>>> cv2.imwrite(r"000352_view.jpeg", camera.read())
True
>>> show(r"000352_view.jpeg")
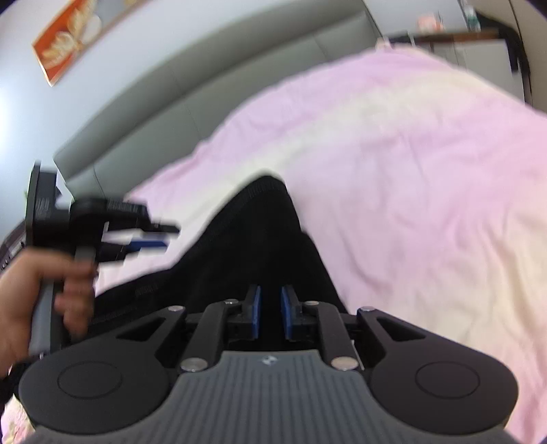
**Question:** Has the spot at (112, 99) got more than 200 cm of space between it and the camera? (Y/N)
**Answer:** N

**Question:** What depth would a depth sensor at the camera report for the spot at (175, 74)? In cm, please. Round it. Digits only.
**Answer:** 93

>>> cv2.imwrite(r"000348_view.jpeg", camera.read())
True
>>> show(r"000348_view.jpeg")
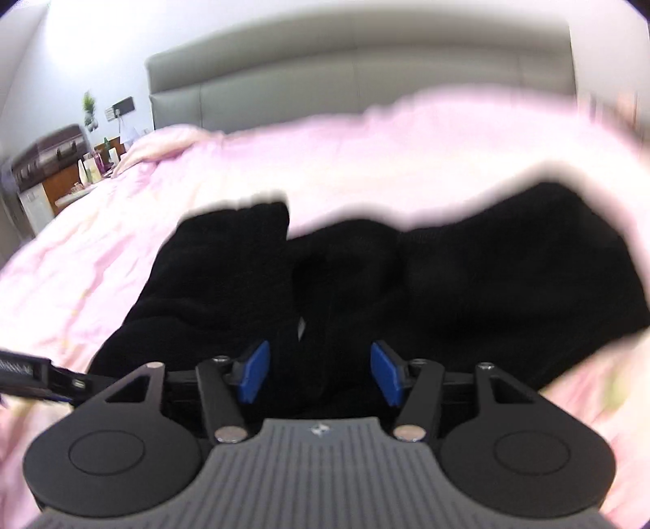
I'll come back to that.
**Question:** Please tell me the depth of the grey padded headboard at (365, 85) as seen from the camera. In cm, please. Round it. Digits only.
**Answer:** 89

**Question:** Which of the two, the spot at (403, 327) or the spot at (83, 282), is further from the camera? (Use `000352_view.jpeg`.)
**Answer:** spot at (83, 282)

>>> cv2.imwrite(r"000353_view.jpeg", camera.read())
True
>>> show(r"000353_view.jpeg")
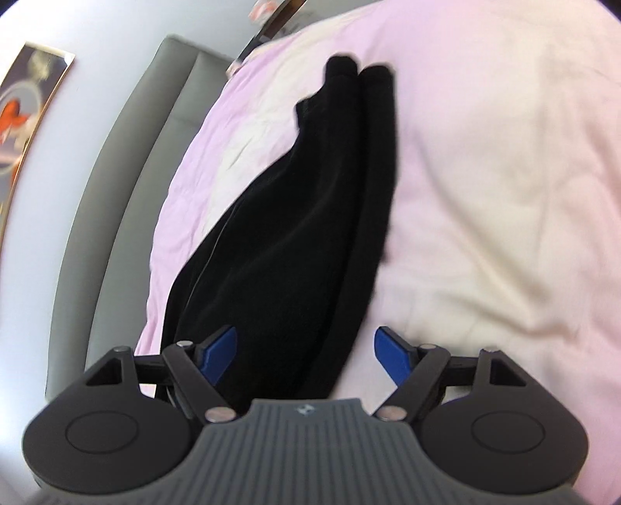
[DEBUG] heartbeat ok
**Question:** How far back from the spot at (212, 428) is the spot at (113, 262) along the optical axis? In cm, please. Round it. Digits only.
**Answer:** 89

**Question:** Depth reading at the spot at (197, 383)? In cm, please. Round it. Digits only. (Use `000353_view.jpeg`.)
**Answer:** 7

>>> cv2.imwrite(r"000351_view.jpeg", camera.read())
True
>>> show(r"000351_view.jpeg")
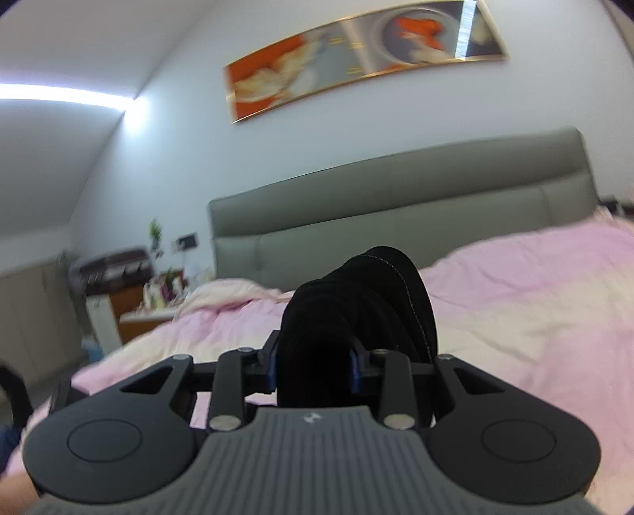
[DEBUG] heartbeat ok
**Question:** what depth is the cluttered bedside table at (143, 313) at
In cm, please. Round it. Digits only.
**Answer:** 153

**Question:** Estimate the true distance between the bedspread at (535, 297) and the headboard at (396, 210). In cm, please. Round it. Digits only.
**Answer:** 71

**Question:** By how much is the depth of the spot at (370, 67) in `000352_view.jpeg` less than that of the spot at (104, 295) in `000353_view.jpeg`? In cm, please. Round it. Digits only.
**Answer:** 39

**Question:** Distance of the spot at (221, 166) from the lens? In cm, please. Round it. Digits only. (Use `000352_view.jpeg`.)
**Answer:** 67

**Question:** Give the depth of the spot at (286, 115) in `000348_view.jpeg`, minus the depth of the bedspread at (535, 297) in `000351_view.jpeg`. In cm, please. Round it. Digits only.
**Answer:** 49

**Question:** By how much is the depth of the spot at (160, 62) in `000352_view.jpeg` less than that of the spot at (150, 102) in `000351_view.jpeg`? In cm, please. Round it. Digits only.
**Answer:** 80

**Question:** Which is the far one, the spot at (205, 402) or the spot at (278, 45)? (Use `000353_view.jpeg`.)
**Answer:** spot at (278, 45)

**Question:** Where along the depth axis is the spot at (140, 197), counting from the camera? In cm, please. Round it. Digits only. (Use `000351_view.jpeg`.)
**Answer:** 188

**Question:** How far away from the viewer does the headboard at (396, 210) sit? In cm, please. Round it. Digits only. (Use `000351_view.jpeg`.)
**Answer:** 113

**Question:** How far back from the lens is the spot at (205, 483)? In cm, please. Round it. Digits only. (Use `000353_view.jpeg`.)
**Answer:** 4

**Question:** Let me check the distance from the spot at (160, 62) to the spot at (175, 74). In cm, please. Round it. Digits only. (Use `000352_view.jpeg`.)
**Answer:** 13

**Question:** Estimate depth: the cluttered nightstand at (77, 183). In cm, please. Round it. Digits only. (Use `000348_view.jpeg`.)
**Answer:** 129

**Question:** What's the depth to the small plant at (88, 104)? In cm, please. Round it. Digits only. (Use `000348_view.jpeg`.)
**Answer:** 121

